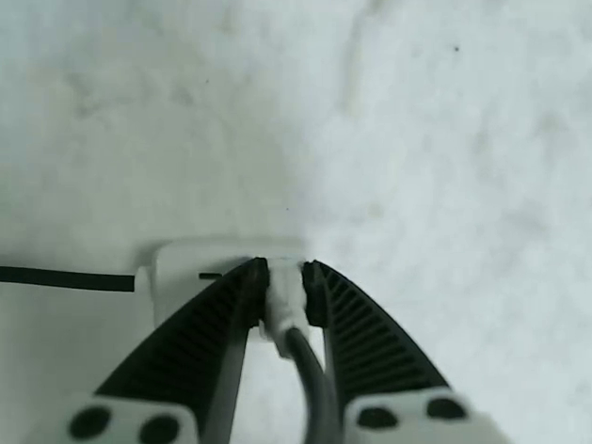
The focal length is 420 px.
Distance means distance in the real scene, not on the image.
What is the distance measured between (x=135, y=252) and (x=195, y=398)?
8.7 centimetres

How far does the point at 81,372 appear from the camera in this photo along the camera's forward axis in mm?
160

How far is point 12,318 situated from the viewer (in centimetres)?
15.4

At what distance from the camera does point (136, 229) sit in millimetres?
155

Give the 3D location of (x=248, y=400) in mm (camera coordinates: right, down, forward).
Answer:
(-18, 69, 166)

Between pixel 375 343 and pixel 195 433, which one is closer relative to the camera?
pixel 195 433

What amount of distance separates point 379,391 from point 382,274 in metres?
0.087

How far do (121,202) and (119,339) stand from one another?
5.0 centimetres

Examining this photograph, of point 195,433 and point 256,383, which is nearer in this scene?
point 195,433

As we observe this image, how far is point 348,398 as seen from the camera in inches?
3.33

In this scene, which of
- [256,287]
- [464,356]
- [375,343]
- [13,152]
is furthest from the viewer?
[464,356]

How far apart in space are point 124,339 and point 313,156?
0.097 m

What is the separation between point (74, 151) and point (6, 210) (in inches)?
1.28

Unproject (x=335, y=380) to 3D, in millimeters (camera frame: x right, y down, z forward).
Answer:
(8, 34, 91)

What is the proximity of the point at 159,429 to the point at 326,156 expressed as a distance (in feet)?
0.356

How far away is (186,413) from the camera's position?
0.077 metres

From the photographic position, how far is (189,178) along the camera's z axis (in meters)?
0.154

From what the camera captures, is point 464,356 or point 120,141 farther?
point 464,356

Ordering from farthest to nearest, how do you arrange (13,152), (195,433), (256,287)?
1. (13,152)
2. (256,287)
3. (195,433)

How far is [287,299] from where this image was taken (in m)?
0.125

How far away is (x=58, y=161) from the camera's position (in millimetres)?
149

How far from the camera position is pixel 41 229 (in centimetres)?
15.4

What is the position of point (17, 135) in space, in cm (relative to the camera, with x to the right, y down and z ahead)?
(-9.4, -2.9, 14.6)
